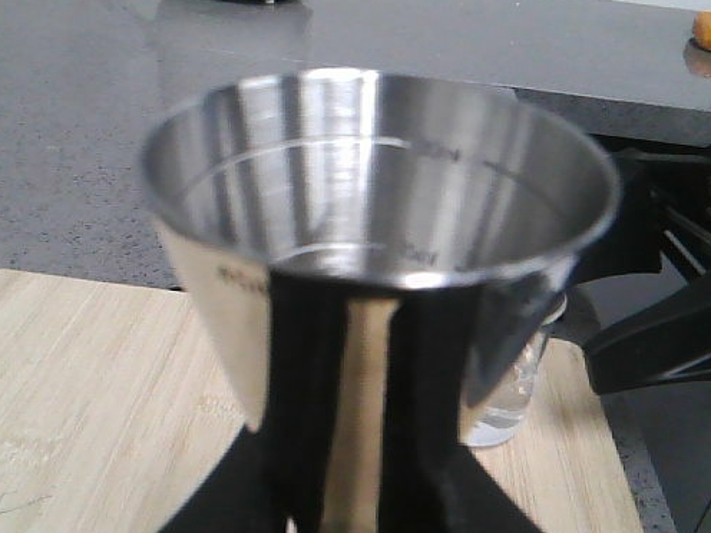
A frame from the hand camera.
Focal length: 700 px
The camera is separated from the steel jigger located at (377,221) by 10.1 cm.
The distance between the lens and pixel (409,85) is 9.4 cm.
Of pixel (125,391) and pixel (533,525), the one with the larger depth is pixel (125,391).
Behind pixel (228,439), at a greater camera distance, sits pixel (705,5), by 98.3 cm.
